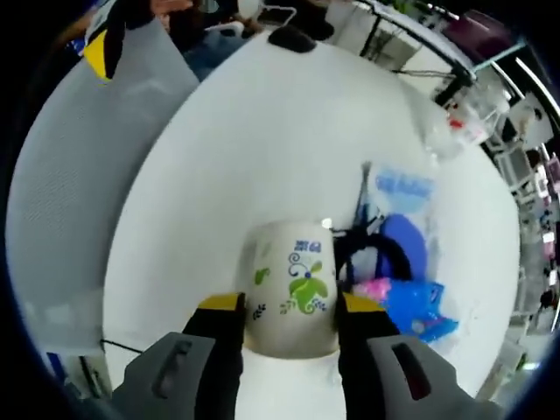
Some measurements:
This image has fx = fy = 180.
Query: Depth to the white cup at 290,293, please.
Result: 9.2 cm
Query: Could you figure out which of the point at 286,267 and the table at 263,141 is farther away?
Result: the table at 263,141
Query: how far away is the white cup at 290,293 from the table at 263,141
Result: 15.8 cm
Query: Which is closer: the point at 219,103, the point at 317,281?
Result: the point at 317,281
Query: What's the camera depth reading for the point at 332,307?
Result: 9.4 cm
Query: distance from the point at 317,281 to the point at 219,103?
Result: 22.8 cm
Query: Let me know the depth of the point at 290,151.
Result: 19.1 cm
